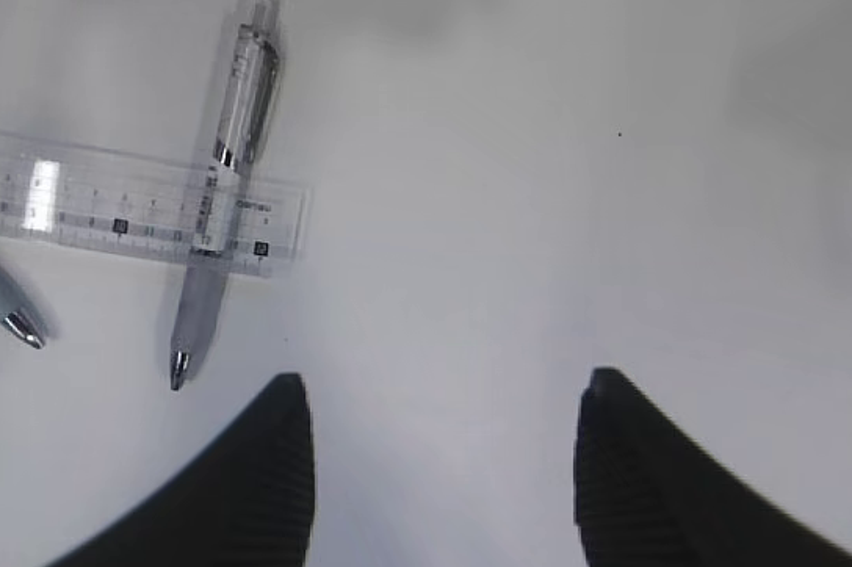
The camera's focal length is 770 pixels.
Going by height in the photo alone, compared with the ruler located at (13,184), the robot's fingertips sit lower.
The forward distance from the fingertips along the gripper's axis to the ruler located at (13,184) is 6.5 inches.
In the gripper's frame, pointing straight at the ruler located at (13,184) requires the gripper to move down.
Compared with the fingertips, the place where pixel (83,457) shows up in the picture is lower.
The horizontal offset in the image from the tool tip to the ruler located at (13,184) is 5.9 inches to the left.
